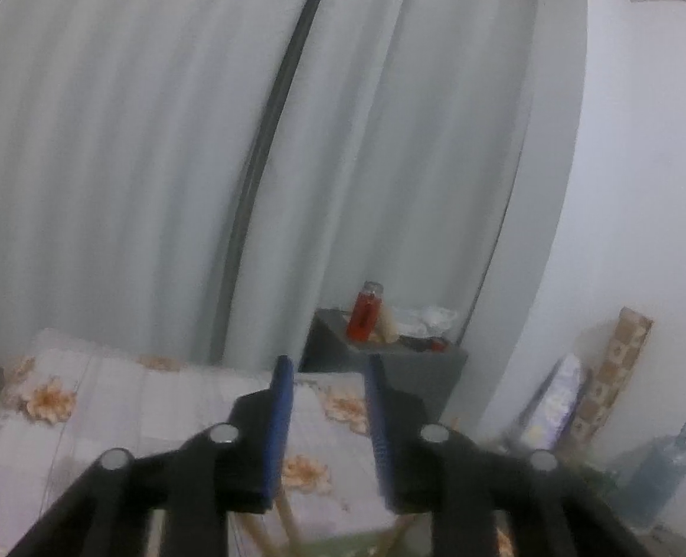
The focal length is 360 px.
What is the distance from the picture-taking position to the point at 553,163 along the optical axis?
124.0 cm

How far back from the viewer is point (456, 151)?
135.3 cm

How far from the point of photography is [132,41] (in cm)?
71.1

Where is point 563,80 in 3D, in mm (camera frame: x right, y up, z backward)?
(956, 845, -1176)

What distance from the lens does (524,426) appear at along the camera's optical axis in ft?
4.88

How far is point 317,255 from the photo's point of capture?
109.1 cm

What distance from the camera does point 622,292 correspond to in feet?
4.56

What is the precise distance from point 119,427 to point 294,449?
0.24 meters

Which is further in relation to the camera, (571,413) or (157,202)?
(571,413)

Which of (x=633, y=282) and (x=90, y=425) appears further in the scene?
(x=633, y=282)

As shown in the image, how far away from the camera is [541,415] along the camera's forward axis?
1.44 m

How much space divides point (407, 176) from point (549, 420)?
1284 mm

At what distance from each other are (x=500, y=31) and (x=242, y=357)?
1675mm

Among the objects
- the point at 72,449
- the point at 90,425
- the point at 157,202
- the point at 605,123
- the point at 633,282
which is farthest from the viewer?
the point at 633,282

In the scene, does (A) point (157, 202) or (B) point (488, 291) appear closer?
(A) point (157, 202)

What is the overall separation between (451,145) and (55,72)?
140.4cm

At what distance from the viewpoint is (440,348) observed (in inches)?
51.20

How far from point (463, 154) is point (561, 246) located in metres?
0.55

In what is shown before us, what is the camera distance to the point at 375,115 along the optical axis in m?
1.18

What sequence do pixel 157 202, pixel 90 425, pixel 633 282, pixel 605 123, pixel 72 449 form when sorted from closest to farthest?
pixel 72 449
pixel 90 425
pixel 157 202
pixel 605 123
pixel 633 282

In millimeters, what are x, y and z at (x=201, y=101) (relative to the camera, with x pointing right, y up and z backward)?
(-384, 483, -853)

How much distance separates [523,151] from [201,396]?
1511 mm

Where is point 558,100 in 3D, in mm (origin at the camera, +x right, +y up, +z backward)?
(920, 753, -1207)
